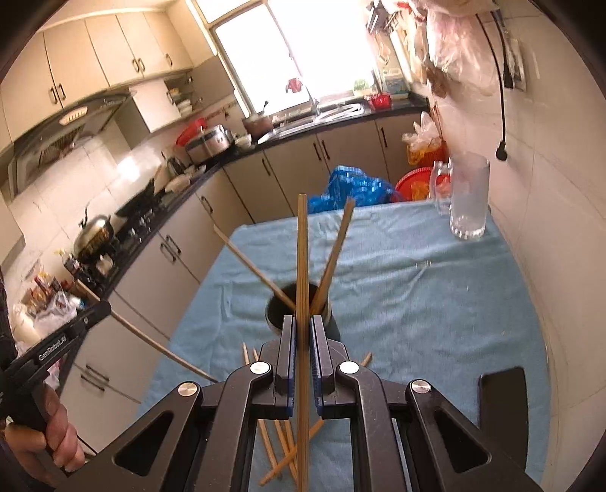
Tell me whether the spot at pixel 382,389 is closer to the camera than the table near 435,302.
Yes
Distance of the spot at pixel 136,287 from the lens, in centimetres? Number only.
89.5
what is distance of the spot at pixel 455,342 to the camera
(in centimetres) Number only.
25.6
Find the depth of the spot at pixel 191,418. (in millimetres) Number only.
51
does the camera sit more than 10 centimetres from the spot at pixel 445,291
Yes
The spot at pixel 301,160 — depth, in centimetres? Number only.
139.4
